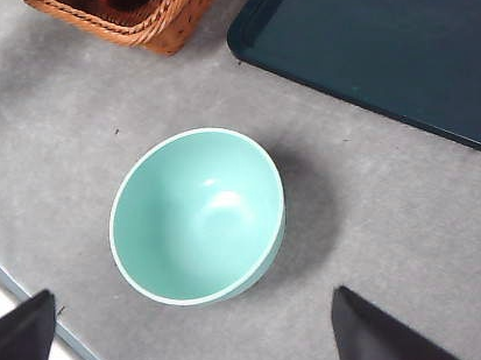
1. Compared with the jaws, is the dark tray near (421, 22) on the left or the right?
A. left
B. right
B
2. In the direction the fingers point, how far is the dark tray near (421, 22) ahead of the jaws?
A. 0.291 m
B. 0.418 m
A
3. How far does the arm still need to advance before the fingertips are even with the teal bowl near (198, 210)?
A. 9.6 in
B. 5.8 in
A
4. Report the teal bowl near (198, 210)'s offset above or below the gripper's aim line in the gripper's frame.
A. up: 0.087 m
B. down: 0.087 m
B
